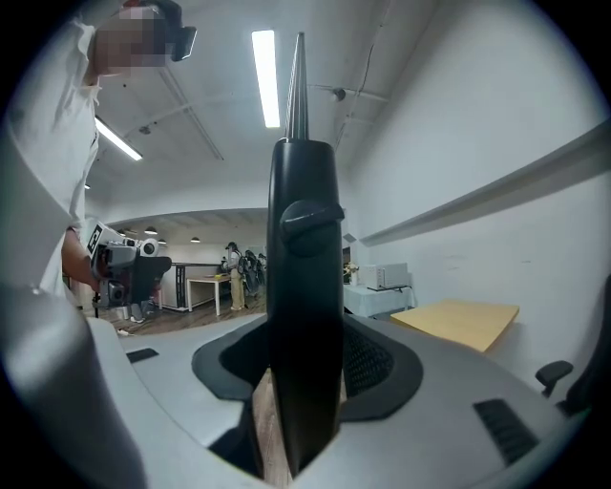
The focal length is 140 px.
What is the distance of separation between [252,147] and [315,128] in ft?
4.676

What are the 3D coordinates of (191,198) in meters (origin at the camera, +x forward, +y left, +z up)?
(2.751, 2.657, 1.044)

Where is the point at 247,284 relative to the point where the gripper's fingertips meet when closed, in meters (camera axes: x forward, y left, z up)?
(4.069, 1.784, -1.214)

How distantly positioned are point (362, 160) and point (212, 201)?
128.16 inches

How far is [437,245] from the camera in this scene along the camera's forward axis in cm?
115.8

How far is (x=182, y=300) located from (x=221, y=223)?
447.5 centimetres

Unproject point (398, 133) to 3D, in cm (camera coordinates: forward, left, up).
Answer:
(138.3, -118.3, 140.3)

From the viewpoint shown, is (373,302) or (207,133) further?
(207,133)

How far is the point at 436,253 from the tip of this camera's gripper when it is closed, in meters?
1.710

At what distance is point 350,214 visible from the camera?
115.68 inches

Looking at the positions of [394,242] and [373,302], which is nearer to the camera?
[373,302]

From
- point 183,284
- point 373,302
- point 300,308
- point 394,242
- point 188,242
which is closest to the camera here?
point 300,308

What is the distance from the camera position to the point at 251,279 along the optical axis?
438.7 centimetres

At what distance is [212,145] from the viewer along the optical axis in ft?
7.971

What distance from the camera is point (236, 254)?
3.371 m

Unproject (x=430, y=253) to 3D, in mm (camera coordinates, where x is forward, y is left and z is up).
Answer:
(1263, -1333, -113)

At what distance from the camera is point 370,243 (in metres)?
2.582

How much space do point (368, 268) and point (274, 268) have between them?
184.5 cm

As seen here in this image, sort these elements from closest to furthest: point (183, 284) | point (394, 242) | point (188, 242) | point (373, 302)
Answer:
point (373, 302), point (394, 242), point (183, 284), point (188, 242)

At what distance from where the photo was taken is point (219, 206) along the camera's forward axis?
9.230ft

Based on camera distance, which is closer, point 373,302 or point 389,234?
point 373,302

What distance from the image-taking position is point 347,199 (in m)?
3.001

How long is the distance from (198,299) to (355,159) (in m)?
4.910

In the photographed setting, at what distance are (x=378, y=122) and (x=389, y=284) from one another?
2371mm

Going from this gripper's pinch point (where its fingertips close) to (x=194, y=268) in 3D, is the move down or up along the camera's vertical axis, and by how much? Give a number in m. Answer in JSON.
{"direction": "down", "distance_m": 0.551}

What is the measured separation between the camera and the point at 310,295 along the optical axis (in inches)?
3.62

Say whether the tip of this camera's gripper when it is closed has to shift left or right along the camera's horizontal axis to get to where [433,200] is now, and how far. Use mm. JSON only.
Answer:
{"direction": "right", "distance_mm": 1244}
